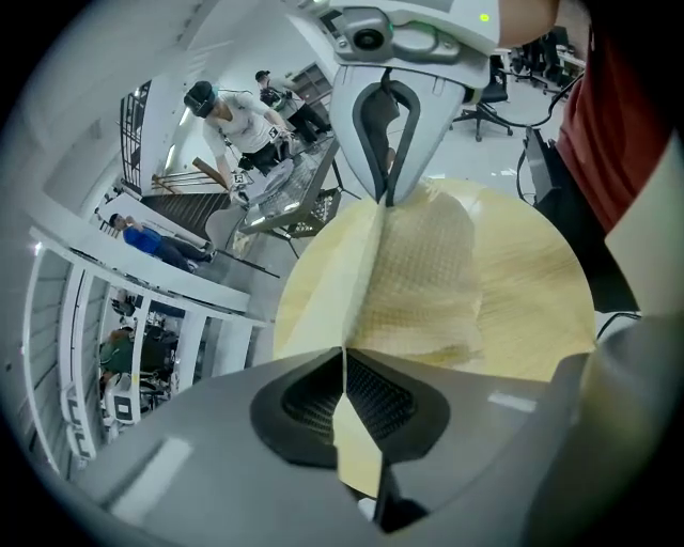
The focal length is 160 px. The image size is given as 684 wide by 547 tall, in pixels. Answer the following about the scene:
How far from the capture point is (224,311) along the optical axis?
1.52 m

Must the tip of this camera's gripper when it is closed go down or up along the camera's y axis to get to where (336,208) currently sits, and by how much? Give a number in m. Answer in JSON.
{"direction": "up", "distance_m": 0.464}

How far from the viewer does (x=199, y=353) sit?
1.37 metres

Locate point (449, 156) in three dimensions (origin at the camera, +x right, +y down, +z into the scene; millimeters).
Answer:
(974, -1005, 1090)

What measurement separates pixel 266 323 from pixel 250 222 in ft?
3.21

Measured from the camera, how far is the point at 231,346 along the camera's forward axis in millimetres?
1328

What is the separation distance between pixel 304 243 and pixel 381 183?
59.27 inches

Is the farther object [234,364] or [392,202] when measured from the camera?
[234,364]

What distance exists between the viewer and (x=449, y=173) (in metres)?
1.05

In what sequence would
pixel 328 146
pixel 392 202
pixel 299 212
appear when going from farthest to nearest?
pixel 328 146 > pixel 299 212 > pixel 392 202

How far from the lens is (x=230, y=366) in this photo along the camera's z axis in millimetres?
1232

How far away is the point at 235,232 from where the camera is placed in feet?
4.64

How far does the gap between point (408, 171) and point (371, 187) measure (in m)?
0.03

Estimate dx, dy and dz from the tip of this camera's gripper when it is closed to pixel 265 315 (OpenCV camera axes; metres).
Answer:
(-0.750, 0.413, 1.374)

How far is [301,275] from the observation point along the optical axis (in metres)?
0.37

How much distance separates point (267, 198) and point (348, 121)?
983 millimetres

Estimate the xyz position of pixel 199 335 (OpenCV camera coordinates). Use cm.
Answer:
(-103.0, 49.2, 90.1)

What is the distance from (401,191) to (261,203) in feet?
3.42

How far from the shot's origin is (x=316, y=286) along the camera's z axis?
1.091 feet

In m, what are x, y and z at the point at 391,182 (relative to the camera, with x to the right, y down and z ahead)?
(0.039, -0.066, 0.110)

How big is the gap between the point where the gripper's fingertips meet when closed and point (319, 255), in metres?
0.28

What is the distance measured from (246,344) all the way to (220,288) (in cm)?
66.7

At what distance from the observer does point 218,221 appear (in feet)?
4.36

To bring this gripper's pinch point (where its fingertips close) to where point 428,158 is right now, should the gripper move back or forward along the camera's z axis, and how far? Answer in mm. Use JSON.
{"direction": "back", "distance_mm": 20}

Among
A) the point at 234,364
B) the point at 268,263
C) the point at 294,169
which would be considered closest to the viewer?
the point at 294,169

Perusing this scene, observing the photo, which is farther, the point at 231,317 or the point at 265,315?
the point at 265,315

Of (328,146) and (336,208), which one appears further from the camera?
(336,208)
